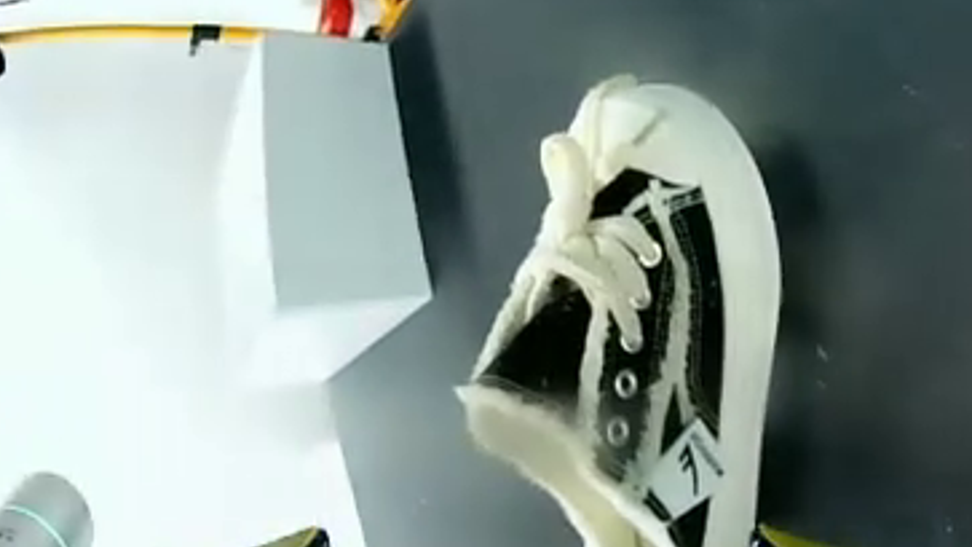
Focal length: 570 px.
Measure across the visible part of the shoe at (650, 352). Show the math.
Physical size ≈ 12.2 cm
Edges: (492, 335), (769, 366)
Size in the image = √((769 - 492)² + (366 - 335)²) = 279 px
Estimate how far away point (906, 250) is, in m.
0.188
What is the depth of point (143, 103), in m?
1.398
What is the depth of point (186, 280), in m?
1.419
